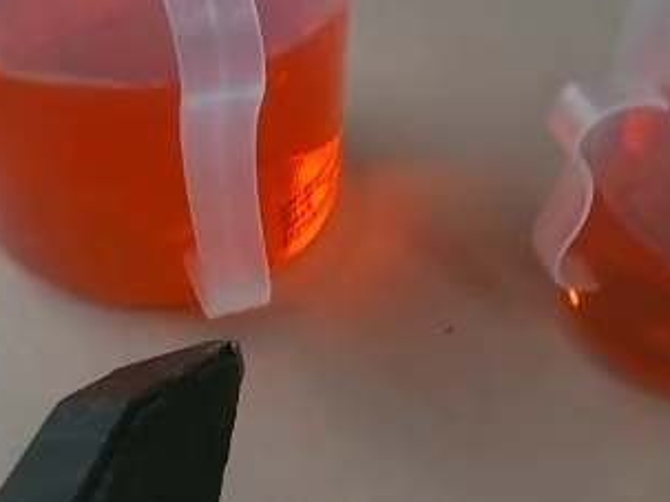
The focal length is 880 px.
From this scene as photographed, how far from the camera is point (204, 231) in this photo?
152 millimetres

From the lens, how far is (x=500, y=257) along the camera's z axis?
0.663ft

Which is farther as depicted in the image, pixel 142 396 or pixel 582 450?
pixel 582 450

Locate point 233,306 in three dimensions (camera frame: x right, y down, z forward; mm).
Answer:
(-18, 10, 165)

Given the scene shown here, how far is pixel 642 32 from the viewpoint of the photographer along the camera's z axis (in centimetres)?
15.0

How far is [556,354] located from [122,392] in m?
0.123

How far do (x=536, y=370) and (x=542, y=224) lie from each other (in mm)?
37

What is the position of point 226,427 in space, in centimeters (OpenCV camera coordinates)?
(-1.2, 2.0, 9.9)

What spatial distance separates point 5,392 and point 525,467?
0.329 feet

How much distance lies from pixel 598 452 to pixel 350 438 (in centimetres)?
4.9

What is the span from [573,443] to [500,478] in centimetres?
1.8

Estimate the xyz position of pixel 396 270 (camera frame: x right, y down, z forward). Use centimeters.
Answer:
(1.4, 0.5, 19.8)

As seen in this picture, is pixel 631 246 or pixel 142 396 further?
pixel 631 246

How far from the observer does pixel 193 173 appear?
143 millimetres

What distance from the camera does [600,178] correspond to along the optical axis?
15.9cm

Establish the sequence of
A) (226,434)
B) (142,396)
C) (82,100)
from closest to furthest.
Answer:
(142,396) < (226,434) < (82,100)

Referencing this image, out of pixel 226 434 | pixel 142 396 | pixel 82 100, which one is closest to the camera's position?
pixel 142 396

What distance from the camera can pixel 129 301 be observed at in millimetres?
188

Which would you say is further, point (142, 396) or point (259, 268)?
point (259, 268)

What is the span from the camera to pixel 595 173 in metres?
0.158

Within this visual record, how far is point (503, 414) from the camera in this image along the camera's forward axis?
0.563ft

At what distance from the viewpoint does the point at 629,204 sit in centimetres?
16.1

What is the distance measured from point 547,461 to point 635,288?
40 mm
